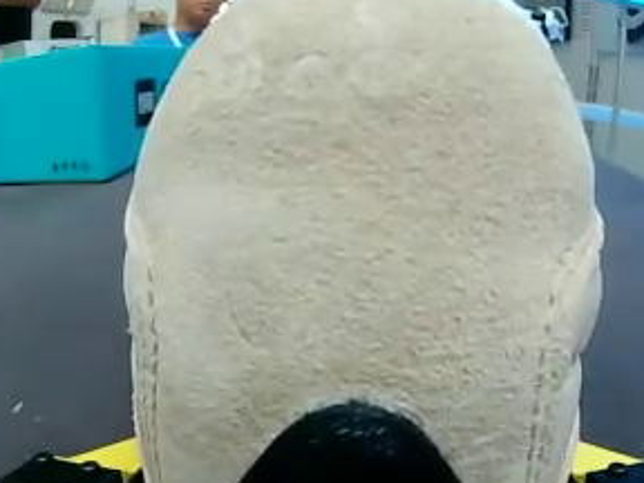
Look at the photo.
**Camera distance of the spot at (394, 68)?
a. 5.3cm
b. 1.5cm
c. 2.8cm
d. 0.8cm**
a

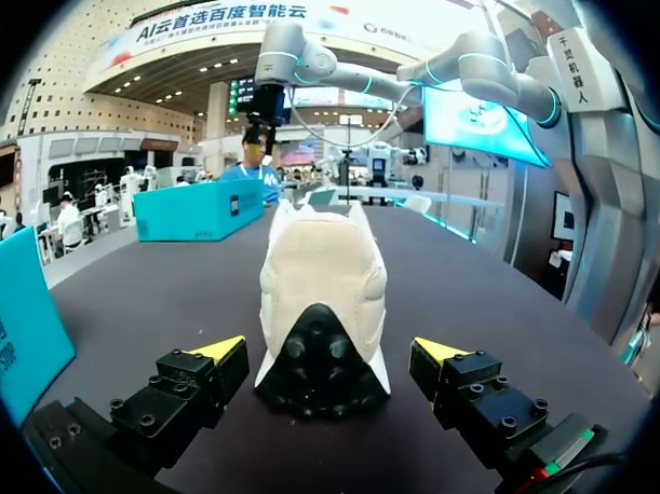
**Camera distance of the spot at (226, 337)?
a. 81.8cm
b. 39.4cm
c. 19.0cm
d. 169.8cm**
c

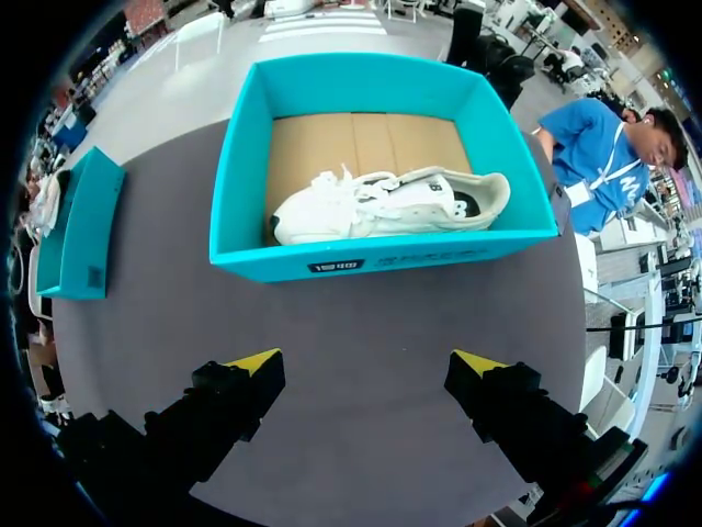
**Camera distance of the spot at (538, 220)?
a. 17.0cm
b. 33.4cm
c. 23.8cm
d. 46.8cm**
c

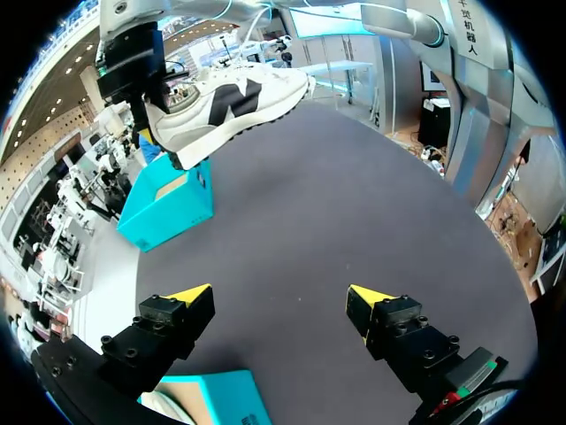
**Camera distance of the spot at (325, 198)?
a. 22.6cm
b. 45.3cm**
b

